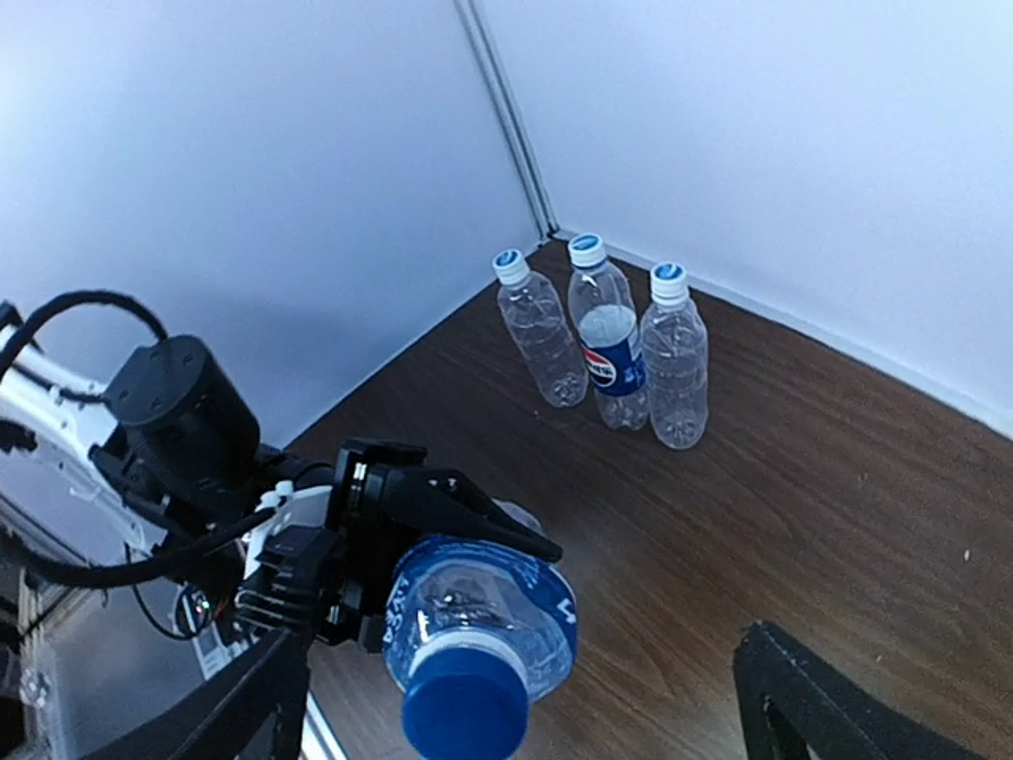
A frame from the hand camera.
Operator: If this image were a map with north pointing down, which of the plain bottle located at (x=673, y=331) or the dark blue cap located at (x=466, y=697) would lie further north? Answer in JSON.
Robot: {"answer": "the dark blue cap"}
Operator: To nest the dark blue cap located at (x=466, y=697) onto the plain bottle located at (x=673, y=331), which horizontal direction must the dark blue cap located at (x=466, y=697) move as the camera sees it: right or left? Answer in JSON.
Robot: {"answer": "right"}
Operator: If objects were handed over in order from the top of the image to the bottom, which of the dark blue cap located at (x=466, y=697) or the plain bottle located at (x=673, y=331) would be handed over last? Answer in JSON.
Robot: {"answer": "the dark blue cap"}
Operator: If a finger tracing straight across the picture must touch the plain bottle located at (x=673, y=331) before the dark blue cap located at (x=466, y=697), does it start from the left or right? Answer in JSON.
Robot: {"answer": "right"}
Operator: Should the photographer's focus distance for the dark blue cap located at (x=466, y=697) be set nearer or farther compared with that for the plain bottle located at (x=673, y=331)? Answer in JSON.
Robot: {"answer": "nearer"}
